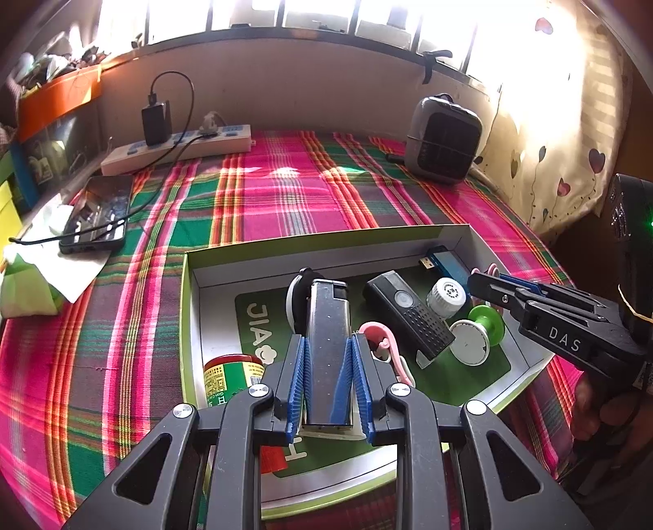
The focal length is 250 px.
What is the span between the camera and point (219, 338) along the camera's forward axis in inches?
5.49

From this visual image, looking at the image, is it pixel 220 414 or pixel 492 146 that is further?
pixel 492 146

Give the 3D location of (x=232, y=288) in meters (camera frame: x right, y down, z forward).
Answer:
(-0.064, 0.008, 0.163)

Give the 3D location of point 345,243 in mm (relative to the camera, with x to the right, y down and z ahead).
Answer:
(14, -24, 175)

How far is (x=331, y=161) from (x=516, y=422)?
37.1 centimetres

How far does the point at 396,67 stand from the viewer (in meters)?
0.360

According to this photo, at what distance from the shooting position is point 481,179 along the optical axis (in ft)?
1.393

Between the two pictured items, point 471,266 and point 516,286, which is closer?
point 516,286

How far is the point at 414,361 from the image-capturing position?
0.486ft

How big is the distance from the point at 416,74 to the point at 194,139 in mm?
449

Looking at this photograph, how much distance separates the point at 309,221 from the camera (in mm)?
228

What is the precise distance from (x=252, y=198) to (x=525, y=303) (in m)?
0.246

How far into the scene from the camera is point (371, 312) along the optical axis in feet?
0.554

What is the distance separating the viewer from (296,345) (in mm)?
107

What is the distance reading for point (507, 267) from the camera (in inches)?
9.41

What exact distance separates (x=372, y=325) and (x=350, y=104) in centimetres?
46.3
